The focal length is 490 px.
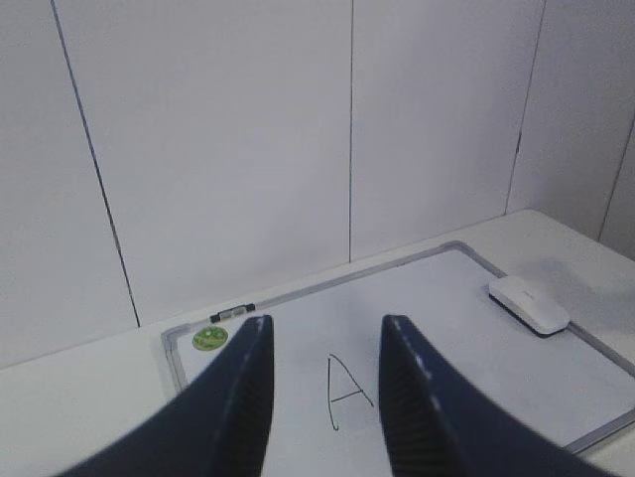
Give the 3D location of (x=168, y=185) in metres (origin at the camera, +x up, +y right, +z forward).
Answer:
(0.055, -0.222, 0.727)

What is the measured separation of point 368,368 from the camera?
2.339 feet

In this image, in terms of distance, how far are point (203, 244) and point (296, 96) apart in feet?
0.918

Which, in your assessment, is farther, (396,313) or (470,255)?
(470,255)

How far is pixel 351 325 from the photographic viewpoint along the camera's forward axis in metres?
0.794

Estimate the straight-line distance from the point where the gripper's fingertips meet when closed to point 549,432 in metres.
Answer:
0.609

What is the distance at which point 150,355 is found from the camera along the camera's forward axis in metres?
0.773

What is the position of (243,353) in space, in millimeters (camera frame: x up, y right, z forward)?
(-25, -14, 95)

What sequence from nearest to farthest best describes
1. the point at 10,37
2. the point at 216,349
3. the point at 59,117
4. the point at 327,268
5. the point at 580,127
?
the point at 10,37, the point at 59,117, the point at 216,349, the point at 327,268, the point at 580,127

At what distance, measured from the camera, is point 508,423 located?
7.4 centimetres

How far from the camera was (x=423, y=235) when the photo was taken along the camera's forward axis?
39.82 inches

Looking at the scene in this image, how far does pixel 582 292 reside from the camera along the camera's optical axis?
856 millimetres

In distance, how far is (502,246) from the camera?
992 millimetres

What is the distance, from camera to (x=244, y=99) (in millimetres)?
719

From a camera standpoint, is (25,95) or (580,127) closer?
(25,95)

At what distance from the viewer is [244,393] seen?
0.083 meters

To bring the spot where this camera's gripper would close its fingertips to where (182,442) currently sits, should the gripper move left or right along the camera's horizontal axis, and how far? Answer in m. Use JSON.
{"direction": "left", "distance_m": 0.021}

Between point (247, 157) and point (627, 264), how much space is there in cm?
73.3

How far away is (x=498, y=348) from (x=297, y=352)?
30.3cm

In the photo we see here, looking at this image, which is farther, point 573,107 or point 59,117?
point 573,107

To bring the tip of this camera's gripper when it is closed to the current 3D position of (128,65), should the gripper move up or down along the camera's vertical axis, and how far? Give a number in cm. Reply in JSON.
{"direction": "up", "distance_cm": 23.8}

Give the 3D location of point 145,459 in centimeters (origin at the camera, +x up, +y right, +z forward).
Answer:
(-3.0, -2.2, 6.3)

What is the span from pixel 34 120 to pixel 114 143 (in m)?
0.096

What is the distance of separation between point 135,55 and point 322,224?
16.20 inches

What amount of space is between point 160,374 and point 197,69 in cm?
44.7

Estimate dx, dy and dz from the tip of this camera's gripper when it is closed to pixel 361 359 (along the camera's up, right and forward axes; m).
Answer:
(-0.169, 0.063, 0.610)

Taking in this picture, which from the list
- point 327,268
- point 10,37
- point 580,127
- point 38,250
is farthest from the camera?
point 580,127
